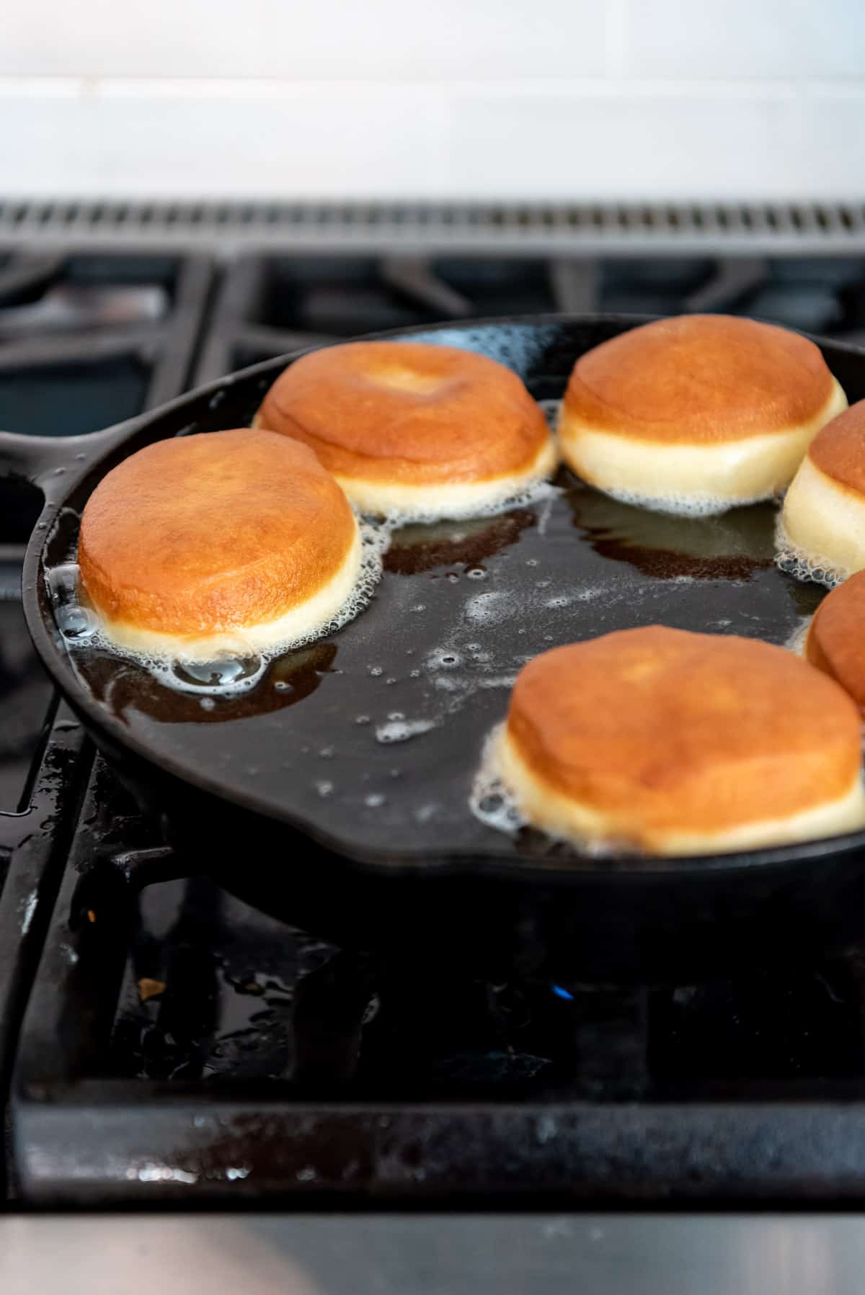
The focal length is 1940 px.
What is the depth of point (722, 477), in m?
0.582
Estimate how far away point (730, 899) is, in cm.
43.4
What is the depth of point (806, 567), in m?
0.564
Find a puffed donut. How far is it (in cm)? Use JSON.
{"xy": [413, 425], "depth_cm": 57.6}
